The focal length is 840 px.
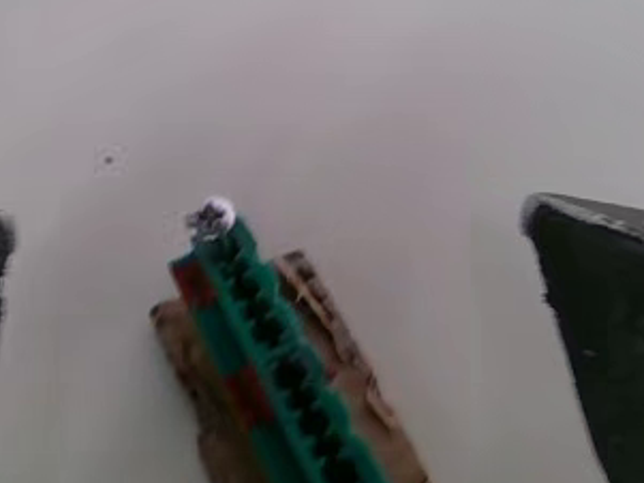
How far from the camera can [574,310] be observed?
97 millimetres

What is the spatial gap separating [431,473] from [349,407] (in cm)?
1.3

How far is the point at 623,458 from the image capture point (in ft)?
0.282

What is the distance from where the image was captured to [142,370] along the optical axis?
0.116m

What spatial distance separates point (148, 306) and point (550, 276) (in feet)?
0.177

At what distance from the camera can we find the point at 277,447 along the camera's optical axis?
0.102 m

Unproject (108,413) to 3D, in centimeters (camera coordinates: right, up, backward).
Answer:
(-2.9, -2.4, -11.2)

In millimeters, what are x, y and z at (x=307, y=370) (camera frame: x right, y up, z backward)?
(-2, -15, -102)

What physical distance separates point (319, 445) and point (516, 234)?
0.135 ft

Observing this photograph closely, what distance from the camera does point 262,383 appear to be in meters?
0.103

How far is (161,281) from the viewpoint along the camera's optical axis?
0.120 meters

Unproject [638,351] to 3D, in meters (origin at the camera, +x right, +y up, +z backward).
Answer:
(0.029, -0.010, -0.082)

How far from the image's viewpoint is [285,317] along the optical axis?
0.339 feet

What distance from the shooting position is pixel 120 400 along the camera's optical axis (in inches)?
4.46

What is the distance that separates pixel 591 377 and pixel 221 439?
0.046 meters

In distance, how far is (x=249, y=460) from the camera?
0.108m
